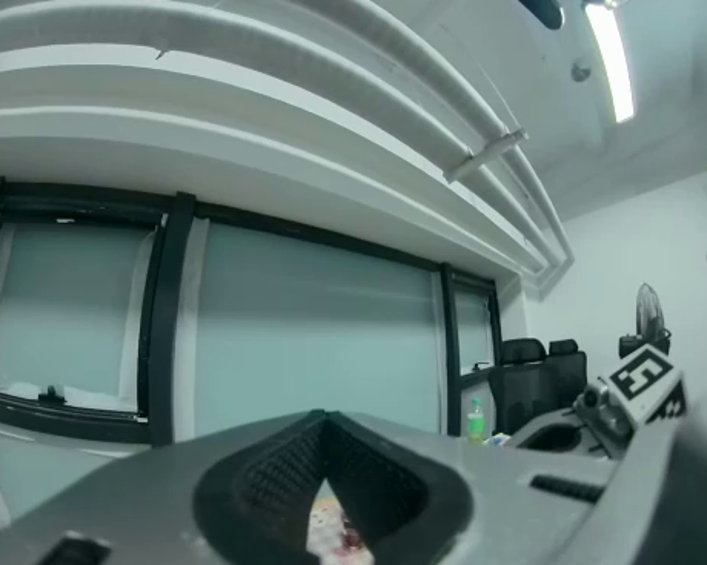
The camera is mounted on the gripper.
hey which is further back, the surface at 232,337 or the surface at 460,355 the surface at 460,355
